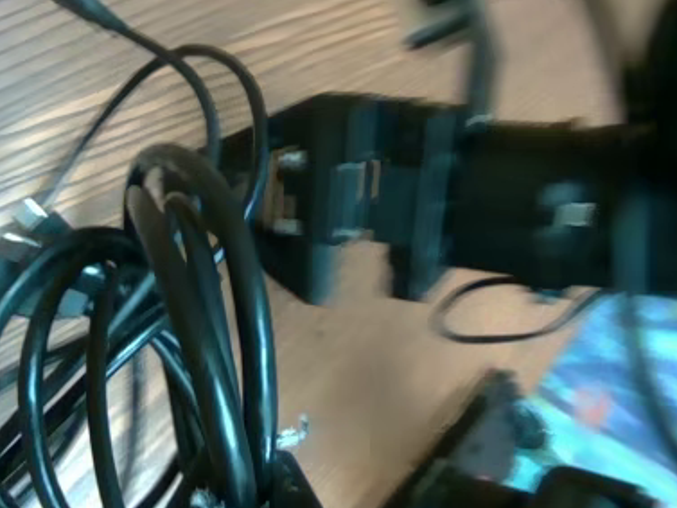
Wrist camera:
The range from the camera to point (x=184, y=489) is seven centimetres.
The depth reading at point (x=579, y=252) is twenty centimetres.
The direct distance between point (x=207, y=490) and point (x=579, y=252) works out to sixteen centimetres.
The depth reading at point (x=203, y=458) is eight centimetres.
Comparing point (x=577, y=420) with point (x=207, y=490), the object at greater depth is point (x=577, y=420).
